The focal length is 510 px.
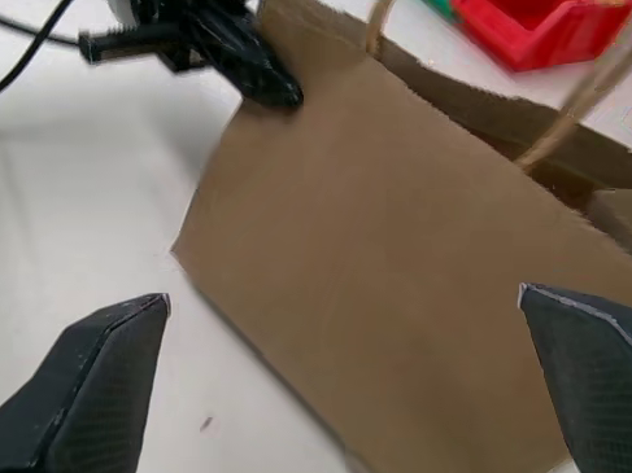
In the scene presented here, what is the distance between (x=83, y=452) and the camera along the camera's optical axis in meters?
0.06

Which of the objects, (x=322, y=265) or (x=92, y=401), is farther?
(x=322, y=265)

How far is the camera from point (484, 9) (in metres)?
0.56

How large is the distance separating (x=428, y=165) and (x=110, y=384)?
0.490 feet

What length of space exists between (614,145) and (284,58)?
14.0 centimetres

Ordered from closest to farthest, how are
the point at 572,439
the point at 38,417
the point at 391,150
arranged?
the point at 38,417 < the point at 572,439 < the point at 391,150

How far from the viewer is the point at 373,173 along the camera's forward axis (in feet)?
0.68

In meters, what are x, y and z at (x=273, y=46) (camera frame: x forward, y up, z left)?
(0.236, 0.087, 0.020)

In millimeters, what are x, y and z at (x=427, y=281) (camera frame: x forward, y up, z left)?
(196, -17, -42)

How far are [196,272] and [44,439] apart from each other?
0.22 metres

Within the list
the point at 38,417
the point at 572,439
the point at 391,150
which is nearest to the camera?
the point at 38,417

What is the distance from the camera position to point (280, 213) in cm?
23.8

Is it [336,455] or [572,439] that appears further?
[336,455]

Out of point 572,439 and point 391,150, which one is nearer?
point 572,439

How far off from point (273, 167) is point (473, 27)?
44.9cm

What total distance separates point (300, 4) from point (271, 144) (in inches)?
2.43

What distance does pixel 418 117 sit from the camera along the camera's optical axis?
19.5 centimetres

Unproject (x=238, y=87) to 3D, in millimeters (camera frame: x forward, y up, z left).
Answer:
(242, 70, 37)

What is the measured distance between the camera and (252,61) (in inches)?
9.12

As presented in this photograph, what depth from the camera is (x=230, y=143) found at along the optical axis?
0.840ft

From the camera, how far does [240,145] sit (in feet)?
0.83

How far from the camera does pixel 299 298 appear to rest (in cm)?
23.5

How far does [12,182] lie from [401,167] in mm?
258
